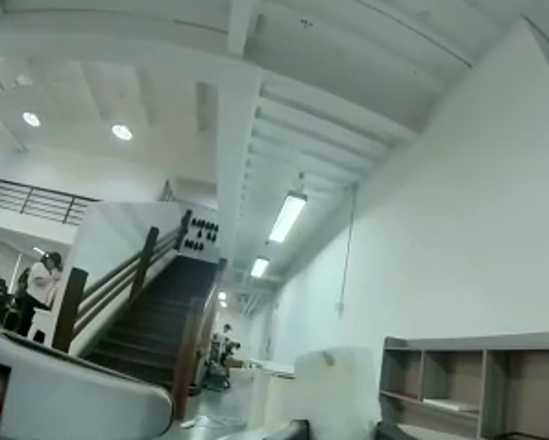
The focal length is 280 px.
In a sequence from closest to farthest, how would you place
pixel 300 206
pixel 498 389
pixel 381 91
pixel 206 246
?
1. pixel 498 389
2. pixel 381 91
3. pixel 300 206
4. pixel 206 246

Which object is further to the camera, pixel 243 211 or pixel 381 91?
pixel 243 211

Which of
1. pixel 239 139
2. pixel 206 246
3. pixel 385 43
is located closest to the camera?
pixel 385 43

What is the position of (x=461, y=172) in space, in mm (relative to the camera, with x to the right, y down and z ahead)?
(906, -279, 1215)

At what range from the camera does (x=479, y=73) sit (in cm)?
128.8

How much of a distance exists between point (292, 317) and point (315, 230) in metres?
1.234

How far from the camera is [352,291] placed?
2.083 m

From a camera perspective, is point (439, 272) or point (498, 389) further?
point (439, 272)

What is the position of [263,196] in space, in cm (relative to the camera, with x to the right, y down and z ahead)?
(-13.1, -27.0, 335.2)

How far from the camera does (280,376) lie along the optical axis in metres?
1.777

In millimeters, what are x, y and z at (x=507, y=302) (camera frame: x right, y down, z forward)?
(794, 249, 715)

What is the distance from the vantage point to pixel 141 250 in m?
4.573

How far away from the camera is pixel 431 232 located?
1.314 metres

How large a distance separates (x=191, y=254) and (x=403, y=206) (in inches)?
225.84

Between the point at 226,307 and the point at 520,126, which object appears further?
the point at 226,307

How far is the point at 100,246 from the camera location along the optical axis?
3.346m

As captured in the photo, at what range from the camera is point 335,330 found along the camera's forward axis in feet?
7.098

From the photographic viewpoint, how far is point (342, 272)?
2379 millimetres

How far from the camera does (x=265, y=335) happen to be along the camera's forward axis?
15.452ft

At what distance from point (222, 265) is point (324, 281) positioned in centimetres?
247.8

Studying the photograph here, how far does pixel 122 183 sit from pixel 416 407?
6.261m

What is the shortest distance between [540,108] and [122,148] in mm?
6666

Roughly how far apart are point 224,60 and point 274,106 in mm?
620
